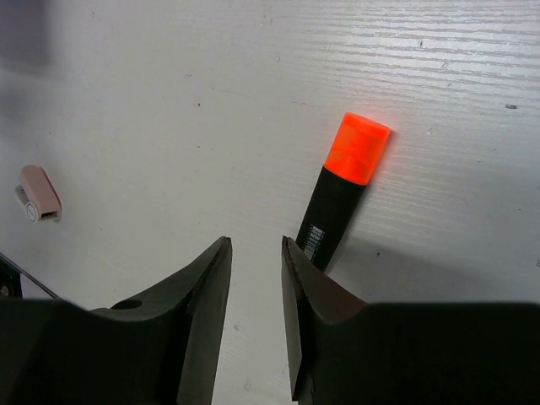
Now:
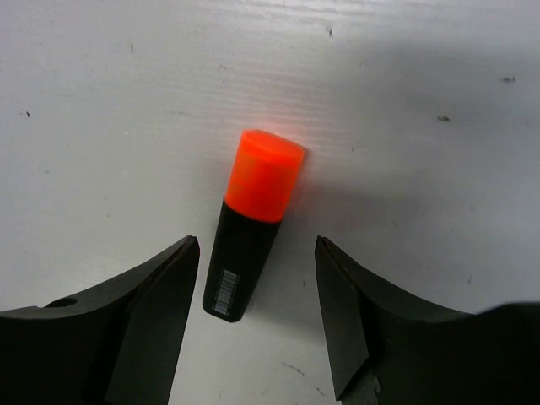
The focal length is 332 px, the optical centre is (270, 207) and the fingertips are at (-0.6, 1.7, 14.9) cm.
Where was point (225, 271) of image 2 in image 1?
[314, 227]
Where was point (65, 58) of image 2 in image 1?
[233, 66]
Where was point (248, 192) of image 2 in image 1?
[343, 157]
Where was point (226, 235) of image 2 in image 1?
[320, 195]
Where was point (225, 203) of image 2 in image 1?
[324, 167]
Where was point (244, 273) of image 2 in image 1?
[329, 230]
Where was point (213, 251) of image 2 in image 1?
[308, 209]
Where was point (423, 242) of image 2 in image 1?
[490, 219]
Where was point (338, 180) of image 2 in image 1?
[417, 158]
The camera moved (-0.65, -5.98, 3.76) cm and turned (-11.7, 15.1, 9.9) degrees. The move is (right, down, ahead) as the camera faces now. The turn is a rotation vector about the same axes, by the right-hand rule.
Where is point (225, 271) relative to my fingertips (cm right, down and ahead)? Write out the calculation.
Same point in image 1: (314, 227)
Lens distortion: small
With the camera's turn undone = (314, 227) rotated by (11.7, -15.1, -9.9) degrees = (223, 158)
Parallax in y = 158 - 271 = -113 px
Pixels from centre = 158 - 207 = -49 px
Depth = (focal length * move down - pixels from centre * move ahead) / parallax = (332 * (-5.98) - (-49) * 3.76) / (-113) = (-1985.36 - (-184.24)) / (-113) = -1801.12 / (-113) = 15.9 cm
Right of the camera = (x - centre x) * depth / focal length = (225 - 270) * 15.9 / 332 = -2.2 cm
Down from the camera = (y - centre y) * depth / focal length = (271 - 207) * 15.9 / 332 = 3.1 cm
Offset = (right, down, depth) - fingertips = (-2.2, 3.1, 15.9) - (-0.6, 1.7, 14.9) = (-1.6, 1.4, 1.0) cm
Between the fingers? maybe
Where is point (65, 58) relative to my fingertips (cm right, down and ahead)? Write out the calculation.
Same point in image 1: (233, 66)
Lens distortion: small
With the camera's turn undone = (233, 66) rotated by (11.7, -15.1, -9.9) degrees = (92, -21)
Parallax in y = -21 - 58 = -79 px
Pixels from centre = -21 - 207 = -228 px
Depth = (focal length * move down - pixels from centre * move ahead) / parallax = (332 * (-5.98) - (-228) * 3.76) / (-79) = (-1985.36 - (-857.28)) / (-79) = -1128.08 / (-79) = 14.3 cm
Right of the camera ~ -9.0 cm
Down from the camera ~ -6.5 cm
Offset = (right, down, depth) - fingertips = (-9.0, -6.5, 14.3) - (-0.6, 1.7, 14.9) = (-8.4, -8.2, -0.6) cm
Between the fingers? no
